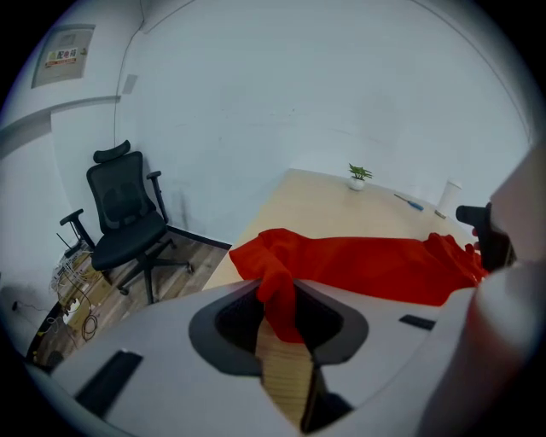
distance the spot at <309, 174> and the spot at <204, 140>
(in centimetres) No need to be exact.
64 cm
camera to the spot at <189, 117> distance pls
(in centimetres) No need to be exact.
58 cm
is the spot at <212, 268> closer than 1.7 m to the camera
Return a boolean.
True
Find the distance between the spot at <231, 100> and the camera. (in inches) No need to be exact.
20 in
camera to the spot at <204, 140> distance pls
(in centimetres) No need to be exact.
65 cm
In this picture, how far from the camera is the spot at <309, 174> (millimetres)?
559 mm
